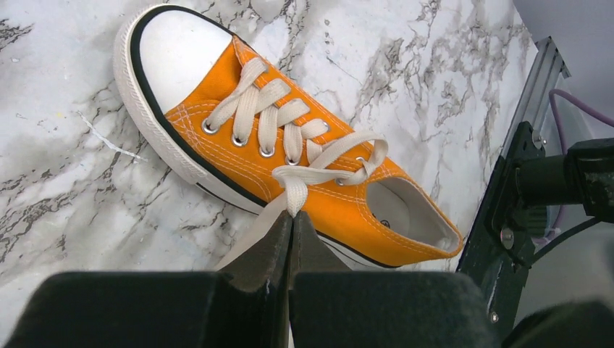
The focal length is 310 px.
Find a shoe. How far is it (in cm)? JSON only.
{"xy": [197, 83], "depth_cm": 16.5}
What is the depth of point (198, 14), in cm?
17.1
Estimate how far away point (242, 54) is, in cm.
17.7
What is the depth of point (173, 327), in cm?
3.0
